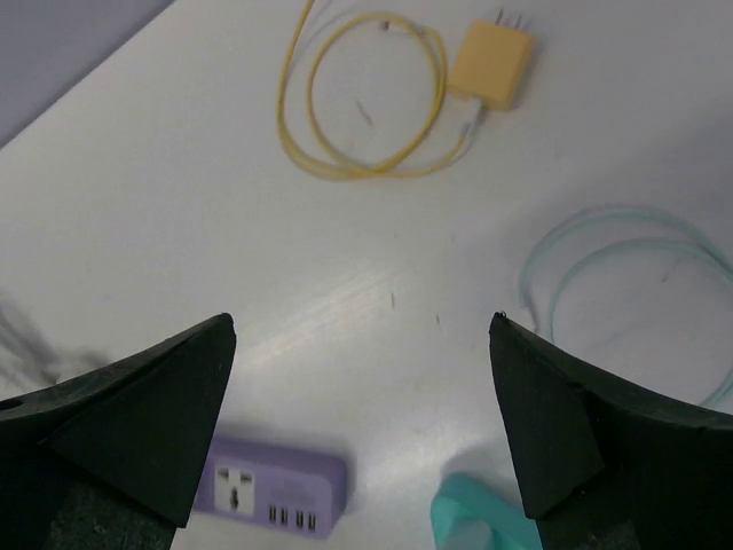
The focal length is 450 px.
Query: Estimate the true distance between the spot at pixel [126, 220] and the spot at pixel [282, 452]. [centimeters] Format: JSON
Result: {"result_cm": 23.6}
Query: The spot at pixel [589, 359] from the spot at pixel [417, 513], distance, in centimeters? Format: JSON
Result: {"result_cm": 16.7}
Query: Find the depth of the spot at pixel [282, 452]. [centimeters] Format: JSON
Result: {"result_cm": 34.5}
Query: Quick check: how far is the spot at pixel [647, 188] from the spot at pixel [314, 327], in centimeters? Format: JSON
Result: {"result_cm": 24.6}
